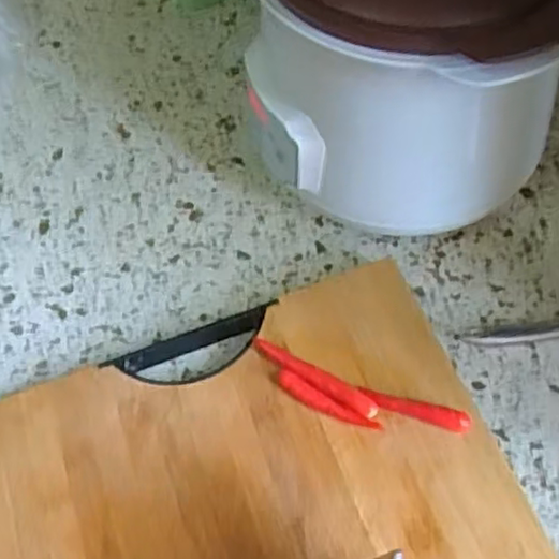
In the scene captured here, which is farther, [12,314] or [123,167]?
[123,167]

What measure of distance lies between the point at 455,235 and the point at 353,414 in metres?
0.167

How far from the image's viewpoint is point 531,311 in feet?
1.680

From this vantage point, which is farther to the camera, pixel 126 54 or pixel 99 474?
pixel 126 54

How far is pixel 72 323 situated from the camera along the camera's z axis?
1.742ft

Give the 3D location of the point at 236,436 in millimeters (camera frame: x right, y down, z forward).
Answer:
(-26, 93, 456)

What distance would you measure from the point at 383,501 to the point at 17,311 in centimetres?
28.5

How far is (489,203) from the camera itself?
1.681 ft

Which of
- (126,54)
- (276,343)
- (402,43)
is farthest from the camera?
(126,54)

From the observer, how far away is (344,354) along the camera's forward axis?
0.477 metres

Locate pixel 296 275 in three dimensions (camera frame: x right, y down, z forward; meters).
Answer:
(0.012, -0.003, 0.537)

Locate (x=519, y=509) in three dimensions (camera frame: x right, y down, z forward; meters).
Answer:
(0.133, 0.127, 0.425)

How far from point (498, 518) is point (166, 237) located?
296 millimetres

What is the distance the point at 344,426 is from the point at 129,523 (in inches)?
5.34

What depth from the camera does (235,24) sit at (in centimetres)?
66.5

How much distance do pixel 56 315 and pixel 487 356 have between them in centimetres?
30.0

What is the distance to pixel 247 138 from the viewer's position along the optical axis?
1.967 ft

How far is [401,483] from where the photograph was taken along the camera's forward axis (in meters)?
0.437

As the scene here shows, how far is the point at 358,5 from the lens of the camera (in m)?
0.380

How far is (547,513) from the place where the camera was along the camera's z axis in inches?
17.73

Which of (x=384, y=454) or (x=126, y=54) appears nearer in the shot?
(x=384, y=454)

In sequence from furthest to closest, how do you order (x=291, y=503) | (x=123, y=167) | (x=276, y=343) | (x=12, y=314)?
(x=123, y=167), (x=12, y=314), (x=276, y=343), (x=291, y=503)

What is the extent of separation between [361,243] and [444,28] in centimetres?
20.8
